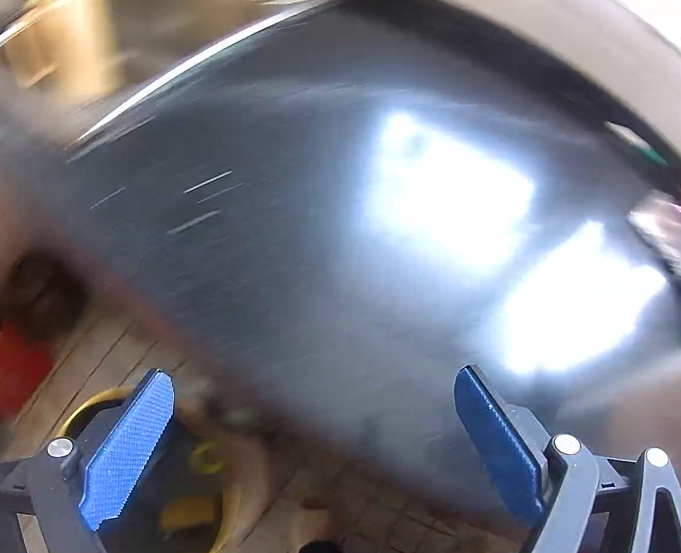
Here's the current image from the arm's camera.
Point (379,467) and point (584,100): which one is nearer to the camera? It looks like point (379,467) is nearer.
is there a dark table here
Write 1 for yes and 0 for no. 1
